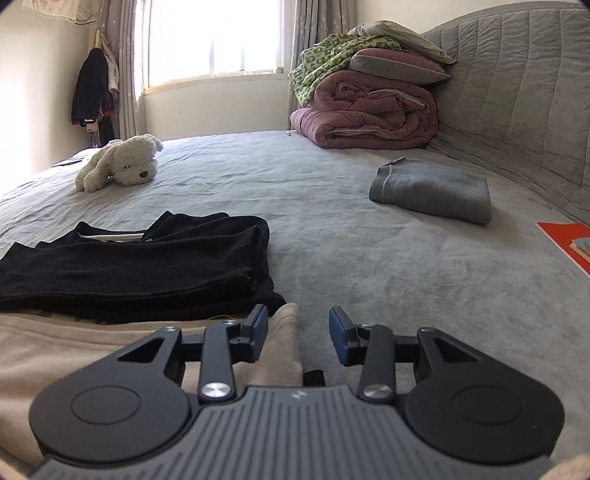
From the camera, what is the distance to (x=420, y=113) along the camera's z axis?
89.2 cm

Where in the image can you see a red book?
(568,244)

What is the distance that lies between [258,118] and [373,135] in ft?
5.537

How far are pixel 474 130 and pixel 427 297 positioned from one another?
2.646ft

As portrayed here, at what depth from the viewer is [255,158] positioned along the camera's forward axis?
2.356 feet

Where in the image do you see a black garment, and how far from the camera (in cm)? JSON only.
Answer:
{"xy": [140, 266], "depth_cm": 22.9}

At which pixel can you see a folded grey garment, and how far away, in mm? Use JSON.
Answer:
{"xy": [431, 190], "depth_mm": 367}

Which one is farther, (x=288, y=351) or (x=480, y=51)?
(x=480, y=51)

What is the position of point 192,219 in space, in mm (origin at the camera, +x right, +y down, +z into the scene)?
(-124, -31, 310)

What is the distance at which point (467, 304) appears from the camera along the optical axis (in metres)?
0.196

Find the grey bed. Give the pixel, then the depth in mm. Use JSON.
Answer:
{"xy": [369, 266], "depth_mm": 252}

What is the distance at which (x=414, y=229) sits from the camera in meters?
0.332

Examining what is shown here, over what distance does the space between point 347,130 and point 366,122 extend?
0.087 meters

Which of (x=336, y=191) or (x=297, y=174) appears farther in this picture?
(x=297, y=174)

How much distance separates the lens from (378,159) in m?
0.715

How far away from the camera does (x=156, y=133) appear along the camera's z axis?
7.336ft

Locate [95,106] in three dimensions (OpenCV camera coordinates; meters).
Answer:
(-1.758, -1.203, 1.682)

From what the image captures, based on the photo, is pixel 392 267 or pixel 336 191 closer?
pixel 392 267

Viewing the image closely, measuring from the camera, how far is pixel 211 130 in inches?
90.63

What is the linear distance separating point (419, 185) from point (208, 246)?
310 millimetres

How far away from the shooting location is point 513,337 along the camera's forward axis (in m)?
0.155

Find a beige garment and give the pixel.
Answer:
(55, 351)
